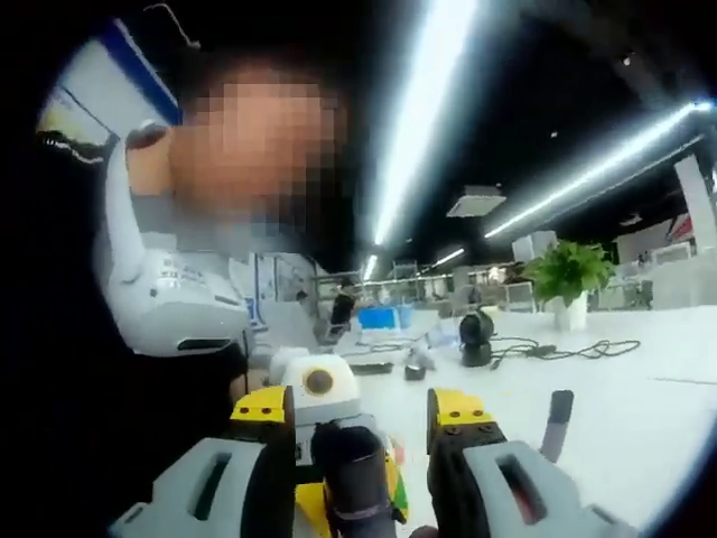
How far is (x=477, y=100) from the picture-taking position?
1617 mm

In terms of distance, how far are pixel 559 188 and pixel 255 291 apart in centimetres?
454.4

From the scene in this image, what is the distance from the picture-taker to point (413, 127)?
1929mm

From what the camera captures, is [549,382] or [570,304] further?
[570,304]

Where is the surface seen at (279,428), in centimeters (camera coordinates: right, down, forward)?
(-3.2, 5.5, 6.9)

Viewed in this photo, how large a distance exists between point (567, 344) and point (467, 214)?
387.7cm

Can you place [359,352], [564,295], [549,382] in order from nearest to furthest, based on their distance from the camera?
[549,382]
[564,295]
[359,352]

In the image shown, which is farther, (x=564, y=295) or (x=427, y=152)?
(x=427, y=152)

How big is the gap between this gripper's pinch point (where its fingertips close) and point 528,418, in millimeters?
273

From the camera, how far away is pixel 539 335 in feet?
2.123

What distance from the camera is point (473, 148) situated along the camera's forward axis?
2379 millimetres

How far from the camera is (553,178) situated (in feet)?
8.602

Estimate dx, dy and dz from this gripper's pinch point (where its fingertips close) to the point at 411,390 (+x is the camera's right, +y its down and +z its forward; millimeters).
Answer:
(77, 184, 326)

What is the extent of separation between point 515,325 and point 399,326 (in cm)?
74.1

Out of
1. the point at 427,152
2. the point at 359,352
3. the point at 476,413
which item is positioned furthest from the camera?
the point at 427,152

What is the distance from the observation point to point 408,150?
227.1 centimetres

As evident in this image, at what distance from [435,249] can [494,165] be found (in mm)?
3028

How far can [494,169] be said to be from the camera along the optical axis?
2742 millimetres

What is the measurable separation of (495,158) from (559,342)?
9.355 ft

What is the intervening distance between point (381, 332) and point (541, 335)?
882 mm

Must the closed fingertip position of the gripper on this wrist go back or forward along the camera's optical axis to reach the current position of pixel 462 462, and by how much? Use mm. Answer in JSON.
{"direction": "back", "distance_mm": 81}

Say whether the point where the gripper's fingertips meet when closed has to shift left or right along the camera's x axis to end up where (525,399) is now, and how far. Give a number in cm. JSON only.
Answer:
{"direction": "right", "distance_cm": 24.3}

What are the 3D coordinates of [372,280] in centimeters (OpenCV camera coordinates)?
(7.2, 10.2, 528.7)

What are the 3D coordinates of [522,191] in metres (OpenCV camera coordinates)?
(2.504, -1.391, 3.137)

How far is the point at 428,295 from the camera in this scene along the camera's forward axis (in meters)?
5.326

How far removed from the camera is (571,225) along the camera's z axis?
3.097 meters

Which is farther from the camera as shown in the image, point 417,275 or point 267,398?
point 417,275
